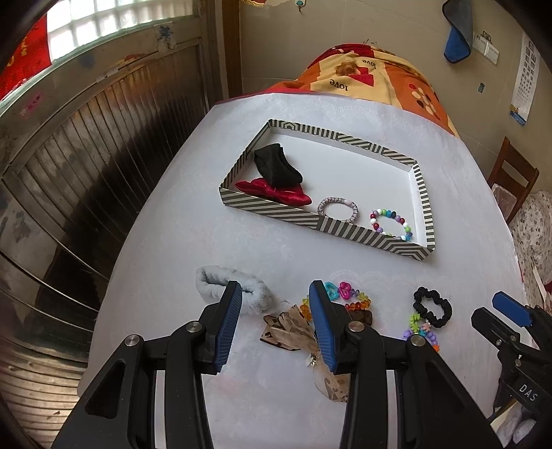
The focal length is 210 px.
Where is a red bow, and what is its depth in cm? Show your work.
Location: (276, 193)
Edges: (235, 183), (310, 199)
Size in the image = sqrt((310 - 235)^2 + (199 - 183)^2) = 77 px
Physical size ≈ 10.8 cm
Depth = focal length * physical size / size in the image = 210 * 10.8 / 77 = 29.5 cm
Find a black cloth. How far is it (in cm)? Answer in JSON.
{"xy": [276, 166], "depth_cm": 31.4}
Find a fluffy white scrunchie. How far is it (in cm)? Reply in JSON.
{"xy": [214, 280], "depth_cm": 21.5}
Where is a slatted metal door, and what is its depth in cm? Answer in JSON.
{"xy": [104, 155], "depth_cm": 28.5}
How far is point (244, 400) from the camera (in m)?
0.18
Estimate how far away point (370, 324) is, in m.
0.22
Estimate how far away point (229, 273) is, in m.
0.21
